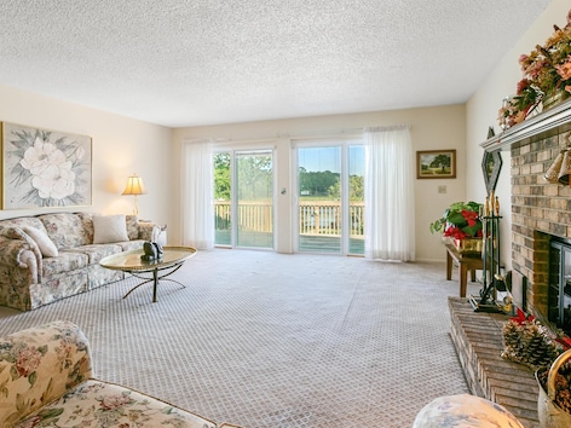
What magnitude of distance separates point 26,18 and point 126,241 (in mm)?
2906

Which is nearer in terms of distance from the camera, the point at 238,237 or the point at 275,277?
the point at 275,277

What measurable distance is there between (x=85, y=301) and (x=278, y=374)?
2339 mm

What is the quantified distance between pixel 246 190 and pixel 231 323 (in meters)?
3.68

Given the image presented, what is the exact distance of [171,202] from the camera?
6439mm

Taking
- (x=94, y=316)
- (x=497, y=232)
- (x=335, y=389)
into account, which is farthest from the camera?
(x=94, y=316)

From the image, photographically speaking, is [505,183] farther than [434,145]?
No

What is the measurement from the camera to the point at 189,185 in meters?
6.29

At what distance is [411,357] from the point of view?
235 cm

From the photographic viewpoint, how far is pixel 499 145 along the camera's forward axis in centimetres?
245

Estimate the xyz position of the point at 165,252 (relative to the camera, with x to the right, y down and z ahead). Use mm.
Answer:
(-1401, 435, 3916)

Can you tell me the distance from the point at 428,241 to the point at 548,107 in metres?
3.81

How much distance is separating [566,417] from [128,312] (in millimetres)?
2992

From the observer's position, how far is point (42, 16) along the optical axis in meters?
2.13

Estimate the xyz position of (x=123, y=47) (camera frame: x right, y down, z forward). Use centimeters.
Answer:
(-131, -135, 267)

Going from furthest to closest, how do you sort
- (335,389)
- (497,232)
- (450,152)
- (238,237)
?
(238,237) → (450,152) → (497,232) → (335,389)

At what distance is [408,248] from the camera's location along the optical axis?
5343mm

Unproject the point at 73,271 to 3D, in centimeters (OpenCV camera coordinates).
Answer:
(-225, 60, 351)

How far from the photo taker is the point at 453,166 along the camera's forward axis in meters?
5.20

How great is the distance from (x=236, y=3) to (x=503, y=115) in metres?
1.84

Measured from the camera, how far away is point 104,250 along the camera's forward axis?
12.8ft

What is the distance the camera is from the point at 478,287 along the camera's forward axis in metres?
3.95

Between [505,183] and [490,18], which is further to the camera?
[505,183]
